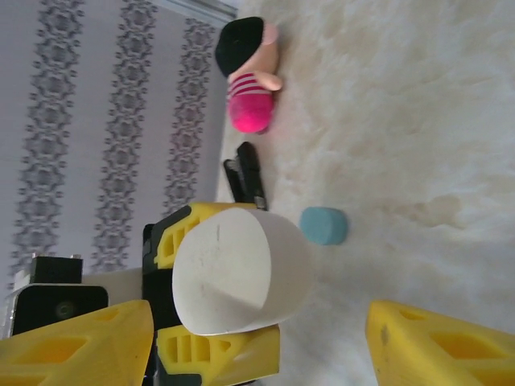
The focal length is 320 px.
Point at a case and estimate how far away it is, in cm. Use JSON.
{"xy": [241, 269], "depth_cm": 9.9}
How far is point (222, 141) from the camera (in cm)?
77.1
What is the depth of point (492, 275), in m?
0.219
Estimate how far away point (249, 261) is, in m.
0.097
